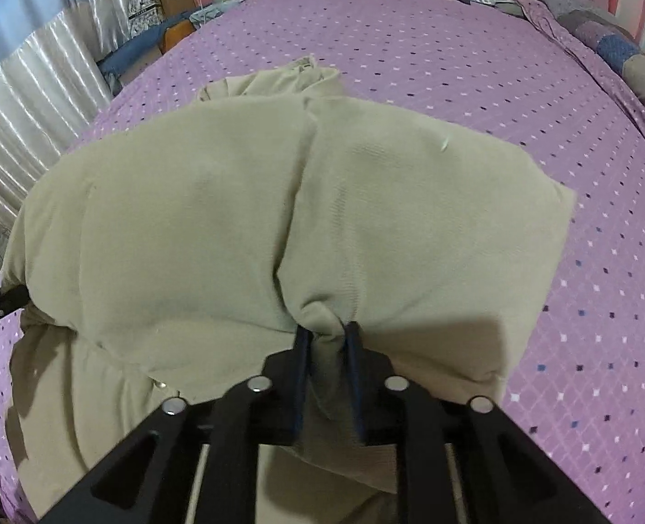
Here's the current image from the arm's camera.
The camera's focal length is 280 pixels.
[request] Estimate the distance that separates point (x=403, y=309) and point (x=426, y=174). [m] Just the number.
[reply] 0.057
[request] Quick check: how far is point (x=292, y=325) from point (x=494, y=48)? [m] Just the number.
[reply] 0.694
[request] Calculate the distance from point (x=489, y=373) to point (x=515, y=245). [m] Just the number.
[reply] 0.067
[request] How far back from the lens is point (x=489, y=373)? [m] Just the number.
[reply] 0.121
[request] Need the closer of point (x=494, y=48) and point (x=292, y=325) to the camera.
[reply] point (x=292, y=325)
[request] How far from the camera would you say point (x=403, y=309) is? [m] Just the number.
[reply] 0.115
